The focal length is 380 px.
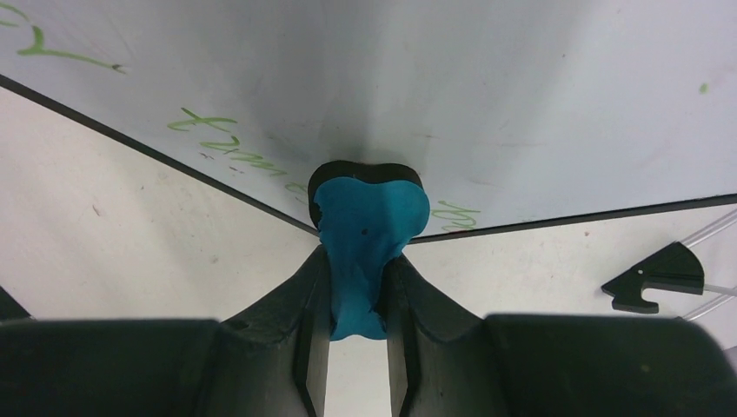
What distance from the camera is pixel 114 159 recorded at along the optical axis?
0.155 meters

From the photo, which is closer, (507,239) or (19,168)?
(19,168)

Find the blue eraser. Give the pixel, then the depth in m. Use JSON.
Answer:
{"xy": [365, 217], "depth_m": 0.115}

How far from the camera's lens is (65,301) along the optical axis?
0.188 meters

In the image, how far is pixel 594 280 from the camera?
0.312 m

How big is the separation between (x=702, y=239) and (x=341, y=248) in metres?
0.352

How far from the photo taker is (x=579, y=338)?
3.3 cm

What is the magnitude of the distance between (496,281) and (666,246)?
159 millimetres

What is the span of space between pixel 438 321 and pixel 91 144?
15.3 centimetres

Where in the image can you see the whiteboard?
[452,78]

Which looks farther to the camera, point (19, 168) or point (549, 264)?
point (549, 264)

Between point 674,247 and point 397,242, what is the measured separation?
1.007ft

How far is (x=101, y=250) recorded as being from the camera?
177 mm

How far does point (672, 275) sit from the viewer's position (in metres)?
0.296

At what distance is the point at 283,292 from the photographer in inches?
3.82

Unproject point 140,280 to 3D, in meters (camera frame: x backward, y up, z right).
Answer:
(-0.193, -0.037, -0.116)

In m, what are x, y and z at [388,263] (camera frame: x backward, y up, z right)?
(-0.123, -0.018, 0.007)

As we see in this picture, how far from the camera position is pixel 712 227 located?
0.310 m

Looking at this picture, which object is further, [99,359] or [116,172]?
[116,172]
